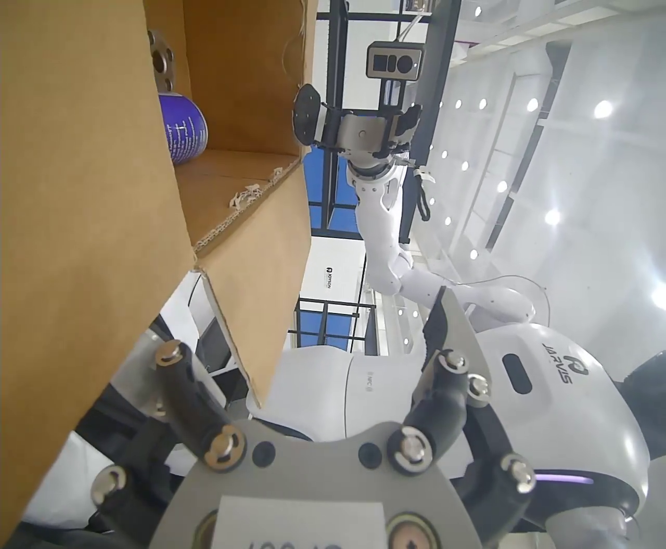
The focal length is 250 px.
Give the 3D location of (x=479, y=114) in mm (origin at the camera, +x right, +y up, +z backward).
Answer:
(3210, 3287, -4734)

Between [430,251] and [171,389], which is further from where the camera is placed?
[430,251]

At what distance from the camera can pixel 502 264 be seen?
15.259ft

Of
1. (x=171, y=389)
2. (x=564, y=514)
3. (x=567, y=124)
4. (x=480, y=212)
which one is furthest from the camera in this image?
(x=480, y=212)

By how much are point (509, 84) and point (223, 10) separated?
600.8cm

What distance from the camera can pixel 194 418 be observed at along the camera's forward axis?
0.06m

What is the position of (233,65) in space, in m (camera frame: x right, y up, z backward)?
(-0.117, 0.296, -0.330)

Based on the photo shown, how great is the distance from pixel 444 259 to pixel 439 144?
272.4 cm

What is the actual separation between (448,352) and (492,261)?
5926mm

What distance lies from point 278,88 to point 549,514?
67.5 centimetres

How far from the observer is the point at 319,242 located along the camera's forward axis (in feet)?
10.61

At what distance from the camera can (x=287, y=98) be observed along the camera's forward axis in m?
0.34

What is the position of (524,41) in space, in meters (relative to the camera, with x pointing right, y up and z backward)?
(3.449, 3.984, -3.686)

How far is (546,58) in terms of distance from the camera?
3.43m

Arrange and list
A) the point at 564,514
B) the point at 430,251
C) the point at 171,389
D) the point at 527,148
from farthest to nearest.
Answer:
the point at 430,251 > the point at 527,148 > the point at 564,514 > the point at 171,389

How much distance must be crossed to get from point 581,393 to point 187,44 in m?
0.70

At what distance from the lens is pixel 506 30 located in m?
3.59

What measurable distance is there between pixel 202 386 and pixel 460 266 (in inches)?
253.14

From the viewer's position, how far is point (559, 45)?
3252 millimetres

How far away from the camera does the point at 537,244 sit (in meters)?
4.02

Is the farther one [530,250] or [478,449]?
[530,250]

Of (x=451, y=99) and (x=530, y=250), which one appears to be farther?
(x=451, y=99)

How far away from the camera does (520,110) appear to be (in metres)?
4.01
